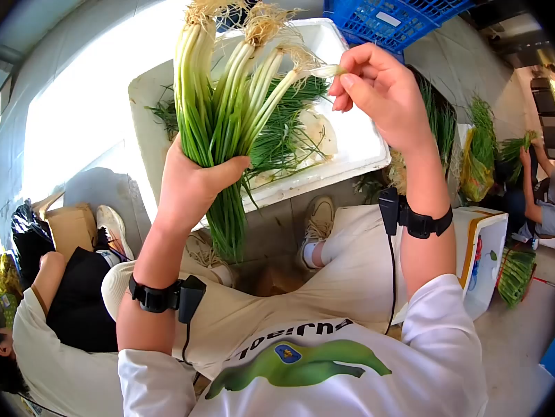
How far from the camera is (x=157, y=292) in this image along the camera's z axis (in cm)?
22.0

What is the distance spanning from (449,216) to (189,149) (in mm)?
322

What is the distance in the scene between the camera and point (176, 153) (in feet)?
0.656

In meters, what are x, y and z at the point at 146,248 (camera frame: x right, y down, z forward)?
(-0.150, 0.044, 0.210)

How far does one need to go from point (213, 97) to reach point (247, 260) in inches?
25.62

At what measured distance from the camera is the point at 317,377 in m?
0.200

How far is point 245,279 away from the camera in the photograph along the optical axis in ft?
2.360

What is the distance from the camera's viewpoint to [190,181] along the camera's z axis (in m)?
0.197

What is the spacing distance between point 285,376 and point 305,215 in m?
0.584

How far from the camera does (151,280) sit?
0.214m

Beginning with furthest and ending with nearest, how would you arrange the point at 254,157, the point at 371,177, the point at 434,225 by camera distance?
1. the point at 371,177
2. the point at 254,157
3. the point at 434,225

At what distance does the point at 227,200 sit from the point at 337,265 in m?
0.328

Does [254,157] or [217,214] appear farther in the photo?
[254,157]

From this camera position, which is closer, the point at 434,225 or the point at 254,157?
the point at 434,225

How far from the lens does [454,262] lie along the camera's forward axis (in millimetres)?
245

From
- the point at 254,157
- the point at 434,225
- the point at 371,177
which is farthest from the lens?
the point at 371,177

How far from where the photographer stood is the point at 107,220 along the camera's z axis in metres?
0.605

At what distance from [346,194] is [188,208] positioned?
685 millimetres

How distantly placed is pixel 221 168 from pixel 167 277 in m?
0.148

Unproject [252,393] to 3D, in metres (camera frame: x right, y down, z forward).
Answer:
(-0.029, 0.220, 0.183)

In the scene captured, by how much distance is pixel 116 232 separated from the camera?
2.075ft

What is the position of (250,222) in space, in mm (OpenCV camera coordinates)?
(-94, 50, 737)
